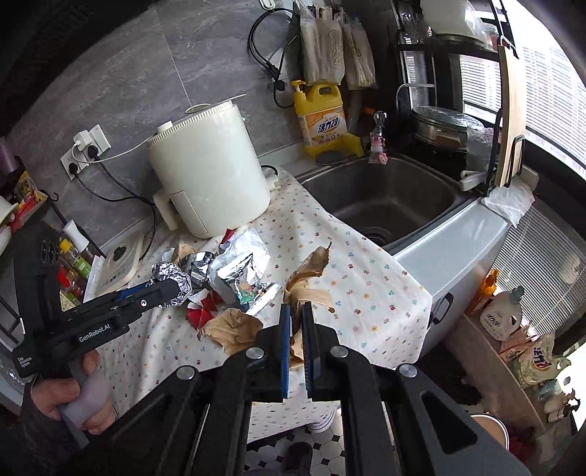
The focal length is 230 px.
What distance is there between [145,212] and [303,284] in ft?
2.13

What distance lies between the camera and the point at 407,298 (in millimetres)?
265

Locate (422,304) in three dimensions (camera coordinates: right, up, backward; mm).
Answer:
(171, -70, -257)

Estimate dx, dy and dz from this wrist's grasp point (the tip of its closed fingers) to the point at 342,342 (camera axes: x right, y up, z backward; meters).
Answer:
(0.059, -0.073, -0.122)

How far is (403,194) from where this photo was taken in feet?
1.85

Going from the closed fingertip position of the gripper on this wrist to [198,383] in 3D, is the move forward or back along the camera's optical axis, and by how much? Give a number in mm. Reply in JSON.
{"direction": "back", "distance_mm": 67}

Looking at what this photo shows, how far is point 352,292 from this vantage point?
0.29m

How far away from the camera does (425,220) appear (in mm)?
518

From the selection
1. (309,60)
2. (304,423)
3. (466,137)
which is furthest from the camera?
(309,60)

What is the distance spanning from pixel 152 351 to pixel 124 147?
535mm

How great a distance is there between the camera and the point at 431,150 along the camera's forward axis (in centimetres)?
44.9

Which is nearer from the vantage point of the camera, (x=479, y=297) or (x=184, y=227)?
(x=184, y=227)

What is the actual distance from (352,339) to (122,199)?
2.224ft

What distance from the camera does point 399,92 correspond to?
473mm

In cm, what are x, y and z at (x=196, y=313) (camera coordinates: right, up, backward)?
(-15.1, -9.8, -32.2)

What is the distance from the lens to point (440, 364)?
2.761ft

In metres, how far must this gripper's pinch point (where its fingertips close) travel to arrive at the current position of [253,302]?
0.20

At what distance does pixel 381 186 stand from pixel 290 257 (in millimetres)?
406

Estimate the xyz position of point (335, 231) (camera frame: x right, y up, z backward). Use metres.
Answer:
(0.070, 0.032, -0.367)

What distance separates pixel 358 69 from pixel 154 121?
591mm

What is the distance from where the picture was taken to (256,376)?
0.07 meters

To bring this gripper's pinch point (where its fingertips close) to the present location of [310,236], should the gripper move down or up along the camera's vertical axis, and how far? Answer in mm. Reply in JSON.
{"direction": "up", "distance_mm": 60}

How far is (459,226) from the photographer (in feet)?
1.06

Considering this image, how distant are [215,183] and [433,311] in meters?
0.49

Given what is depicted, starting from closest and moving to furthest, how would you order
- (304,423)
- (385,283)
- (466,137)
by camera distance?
(385,283), (304,423), (466,137)

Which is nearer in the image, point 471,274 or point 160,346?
point 160,346

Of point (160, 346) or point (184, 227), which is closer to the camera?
point (160, 346)
